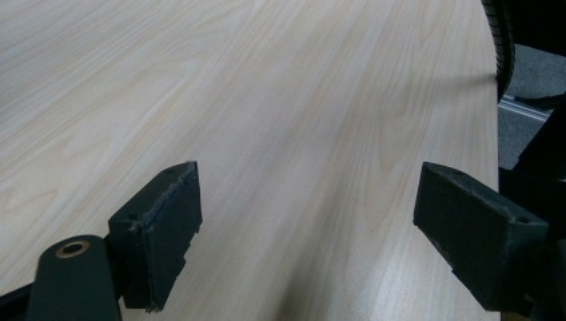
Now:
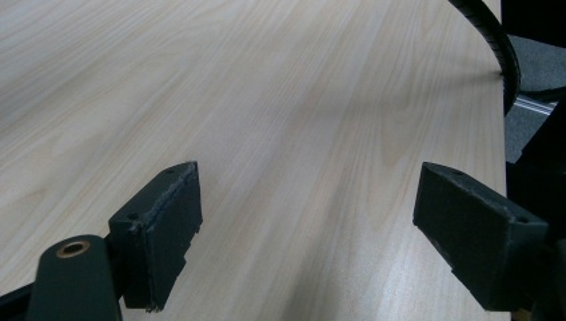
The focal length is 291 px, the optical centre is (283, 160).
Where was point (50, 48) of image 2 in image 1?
[60, 54]
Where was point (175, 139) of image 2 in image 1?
[180, 143]
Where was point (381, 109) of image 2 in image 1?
[379, 115]
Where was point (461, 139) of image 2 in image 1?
[456, 146]
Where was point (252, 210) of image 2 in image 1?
[254, 212]
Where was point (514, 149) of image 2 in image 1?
[513, 155]
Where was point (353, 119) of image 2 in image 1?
[352, 125]
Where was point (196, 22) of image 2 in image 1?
[201, 29]
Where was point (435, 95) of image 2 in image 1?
[432, 103]
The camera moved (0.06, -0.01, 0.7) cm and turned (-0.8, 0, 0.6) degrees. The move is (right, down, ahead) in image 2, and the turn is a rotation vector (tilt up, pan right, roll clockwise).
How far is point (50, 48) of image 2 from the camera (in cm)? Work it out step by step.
Same point in image 1: (60, 54)
Lens distortion: small
Corrected for the turn = (60, 54) rotated by (0.8, 0, -0.6) degrees = (58, 52)
Parallax in x = 58 - 50 = 8 px, too small to triangulate
Depth by eye ~ 21.9 cm
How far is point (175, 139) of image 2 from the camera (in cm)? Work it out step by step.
Same point in image 1: (180, 143)
Lens distortion: small
Corrected for the turn = (180, 143) rotated by (0.8, 0, -0.6) degrees = (180, 140)
Parallax in x = 180 - 175 = 5 px, too small to triangulate
Depth by eye ~ 17.9 cm
